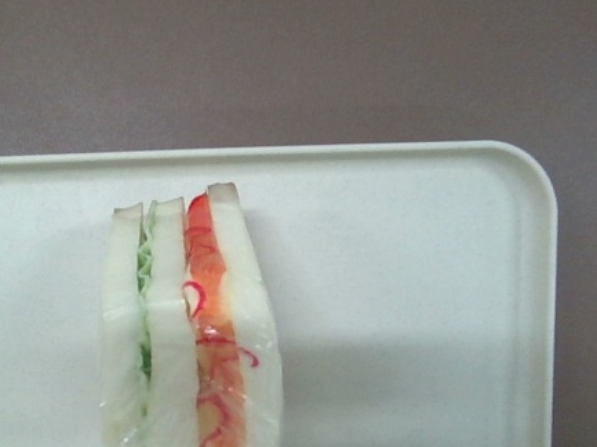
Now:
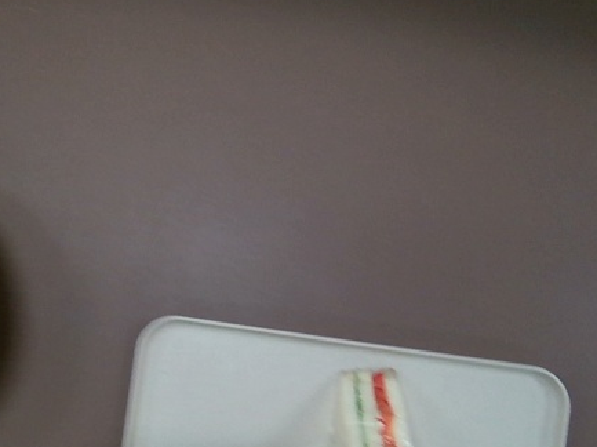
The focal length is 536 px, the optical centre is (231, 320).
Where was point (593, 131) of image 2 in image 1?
out of view
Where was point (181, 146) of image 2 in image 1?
out of view
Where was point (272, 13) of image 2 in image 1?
out of view
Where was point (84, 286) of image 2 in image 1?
out of view
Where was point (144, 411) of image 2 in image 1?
out of view
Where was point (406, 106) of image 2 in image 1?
out of view
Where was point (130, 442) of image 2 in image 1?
out of view
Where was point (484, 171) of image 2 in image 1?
out of view
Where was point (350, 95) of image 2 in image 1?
out of view
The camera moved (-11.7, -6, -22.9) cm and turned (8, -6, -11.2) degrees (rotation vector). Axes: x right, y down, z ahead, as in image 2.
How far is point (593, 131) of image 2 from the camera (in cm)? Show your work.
Same point in image 1: out of view, so can't triangulate
Depth ≈ 47.2 cm
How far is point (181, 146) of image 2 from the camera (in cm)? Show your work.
Same point in image 1: out of view, so can't triangulate
Depth ≈ 48.9 cm
